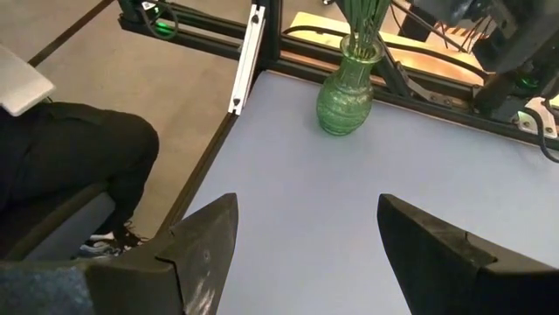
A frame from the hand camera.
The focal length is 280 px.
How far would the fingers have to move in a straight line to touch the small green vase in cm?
From the fingertips, the distance to the small green vase comes to 26.7 centimetres.

